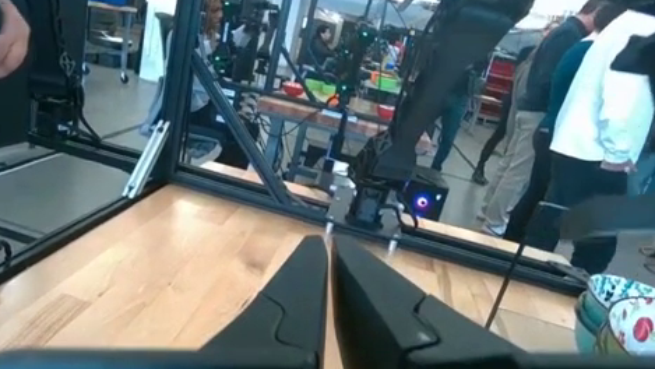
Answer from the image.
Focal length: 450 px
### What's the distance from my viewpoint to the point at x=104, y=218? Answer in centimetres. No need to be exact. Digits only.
60

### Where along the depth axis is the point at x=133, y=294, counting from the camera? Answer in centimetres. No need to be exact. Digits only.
46

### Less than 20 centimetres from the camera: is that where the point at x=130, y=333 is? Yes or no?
no

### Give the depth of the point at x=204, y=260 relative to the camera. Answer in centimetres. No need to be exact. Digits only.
57

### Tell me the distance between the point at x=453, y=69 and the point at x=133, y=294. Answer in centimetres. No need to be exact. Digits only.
47

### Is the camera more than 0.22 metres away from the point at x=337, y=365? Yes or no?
yes

